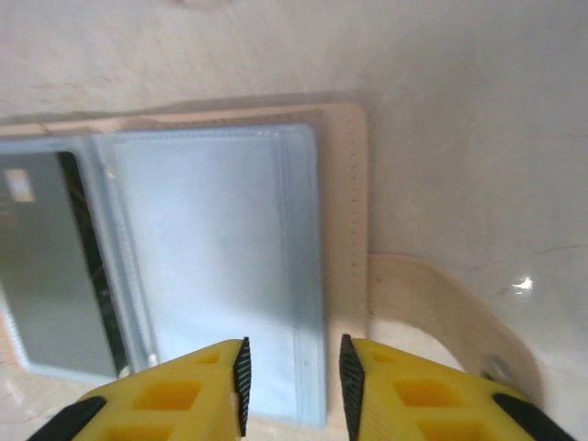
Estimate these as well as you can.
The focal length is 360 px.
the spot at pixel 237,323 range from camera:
12 cm.
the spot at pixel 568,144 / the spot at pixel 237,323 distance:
11 cm.
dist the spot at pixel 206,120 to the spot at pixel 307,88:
3 cm.
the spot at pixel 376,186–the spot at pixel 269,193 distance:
3 cm.
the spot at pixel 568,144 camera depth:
8 cm.
